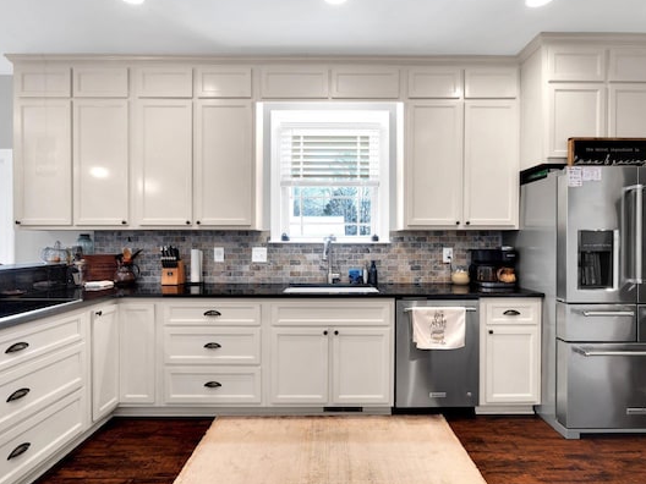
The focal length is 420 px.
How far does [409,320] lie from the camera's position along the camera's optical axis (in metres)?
2.91

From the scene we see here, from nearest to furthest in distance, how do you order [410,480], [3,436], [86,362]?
[410,480] → [3,436] → [86,362]

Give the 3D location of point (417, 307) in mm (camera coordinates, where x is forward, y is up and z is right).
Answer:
(2898, -457, 663)

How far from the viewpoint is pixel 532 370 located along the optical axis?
295 centimetres

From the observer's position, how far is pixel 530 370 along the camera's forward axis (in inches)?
116

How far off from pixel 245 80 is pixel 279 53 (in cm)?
33

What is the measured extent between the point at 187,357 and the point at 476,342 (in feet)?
6.69

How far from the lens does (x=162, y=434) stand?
2.78 meters

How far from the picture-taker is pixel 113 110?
3.24 meters

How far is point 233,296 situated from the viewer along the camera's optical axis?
2.90 metres

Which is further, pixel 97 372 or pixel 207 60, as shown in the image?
pixel 207 60

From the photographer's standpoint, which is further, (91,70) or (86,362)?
(91,70)

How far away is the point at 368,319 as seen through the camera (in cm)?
292

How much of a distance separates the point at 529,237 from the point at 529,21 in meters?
1.49

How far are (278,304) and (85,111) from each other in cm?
212

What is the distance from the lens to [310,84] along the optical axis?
3.23m

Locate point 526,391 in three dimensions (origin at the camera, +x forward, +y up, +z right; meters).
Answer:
(2.96, -1.07, 1.46)

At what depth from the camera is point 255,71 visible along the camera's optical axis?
3252mm

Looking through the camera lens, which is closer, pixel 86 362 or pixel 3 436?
pixel 3 436

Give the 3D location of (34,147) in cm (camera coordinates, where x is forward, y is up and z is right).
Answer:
(325, 73, -222)

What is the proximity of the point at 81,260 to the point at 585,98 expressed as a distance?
3989 mm

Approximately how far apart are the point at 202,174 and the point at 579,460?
315cm

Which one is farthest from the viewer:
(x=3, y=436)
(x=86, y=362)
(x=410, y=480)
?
(x=86, y=362)
